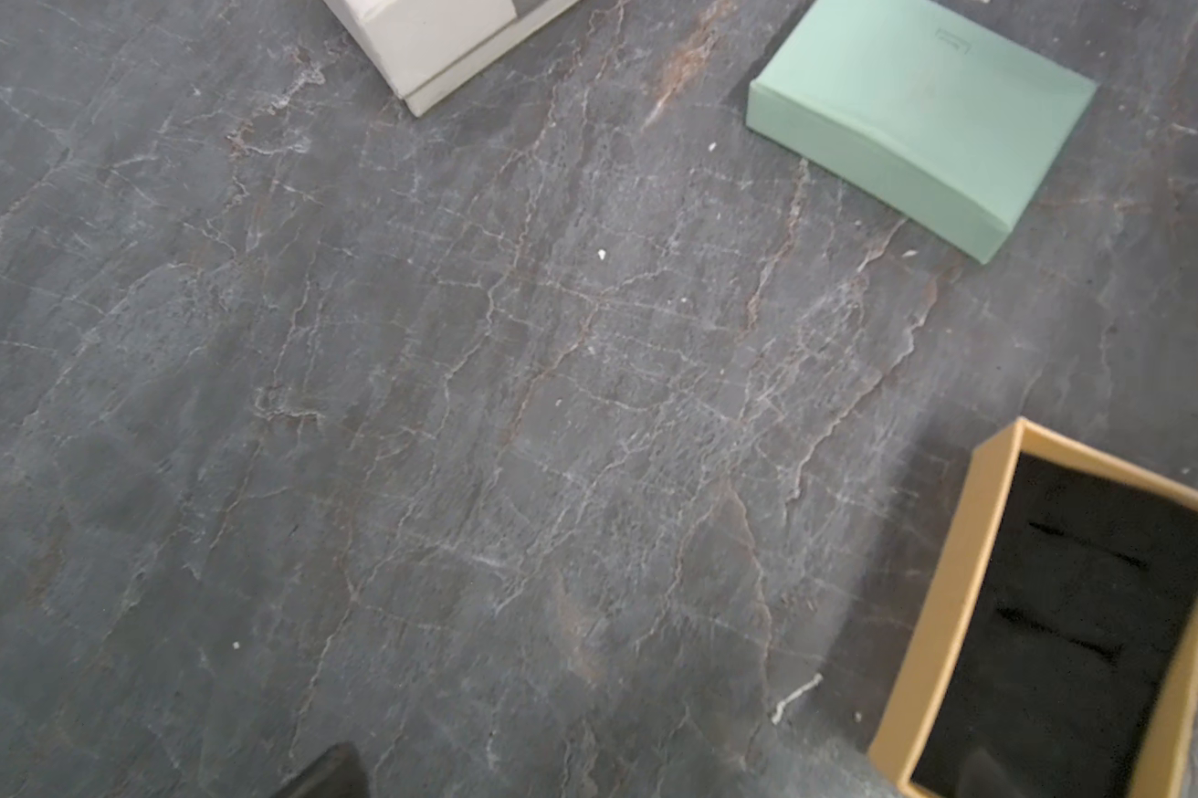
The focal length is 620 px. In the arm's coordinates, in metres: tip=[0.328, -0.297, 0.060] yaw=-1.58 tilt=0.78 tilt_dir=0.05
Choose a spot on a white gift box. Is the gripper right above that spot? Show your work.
White gift box: at (431, 7)
Where the gripper would land: (680, 713)
Gap right in the picture ≈ -0.068 m
Gap up in the picture ≈ 0.174 m
Picture right, in the arm's axes = (cos(yaw), sin(yaw)) = (cos(-1.58), sin(-1.58)) = (-0.009, -1.000)
Picture up, in the arm's axes = (-sin(yaw), cos(yaw)) = (1.000, -0.009)
Move = gap right × picture right + gap up × picture up = -0.068 × (-0.009, -1.000) + 0.174 × (1.000, -0.009) = (0.175, 0.066) m
New position = tip + move = (0.328, -0.297) + (0.175, 0.066) = (0.503, -0.231) m
Distance to move = √(0.175² + 0.066²) = 0.187 m
Lined up (within 0.02 m)? 0.187 ≥ 0.02, so no
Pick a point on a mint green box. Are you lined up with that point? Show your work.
Mint green box: at (894, 90)
Where the gripper would land: (680, 713)
Gap right in the picture ≈ 0.062 m
Gap up in the picture ≈ 0.151 m
Picture right, in the arm's axes = (cos(yaw), sin(yaw)) = (cos(-1.58), sin(-1.58)) = (-0.009, -1.000)
Picture up, in the arm's axes = (-sin(yaw), cos(yaw)) = (1.000, -0.009)
Move = gap right × picture right + gap up × picture up = 0.062 × (-0.009, -1.000) + 0.151 × (1.000, -0.009) = (0.150, -0.063) m
New position = tip + move = (0.328, -0.297) + (0.150, -0.063) = (0.478, -0.360) m
Distance to move = √(0.150² + (-0.063)²) = 0.163 m
Lined up (within 0.02 m)? 0.163 ≥ 0.02, so no
